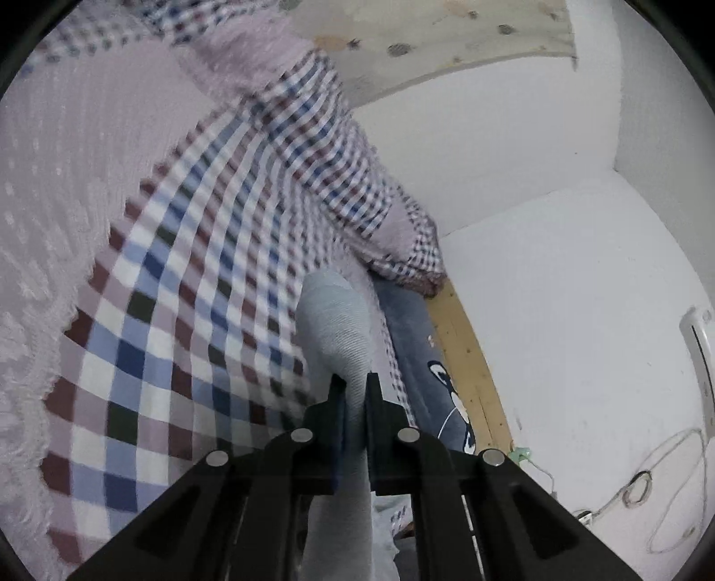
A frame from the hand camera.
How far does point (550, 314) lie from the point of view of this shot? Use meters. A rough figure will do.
1.20 meters.
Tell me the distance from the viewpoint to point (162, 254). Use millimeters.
219 millimeters.
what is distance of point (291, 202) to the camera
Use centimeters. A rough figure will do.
61 centimeters.
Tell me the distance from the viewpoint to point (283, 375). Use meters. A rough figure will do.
0.34 meters.
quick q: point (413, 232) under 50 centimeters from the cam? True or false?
False.
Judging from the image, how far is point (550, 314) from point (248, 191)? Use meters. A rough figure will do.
1.49 meters.
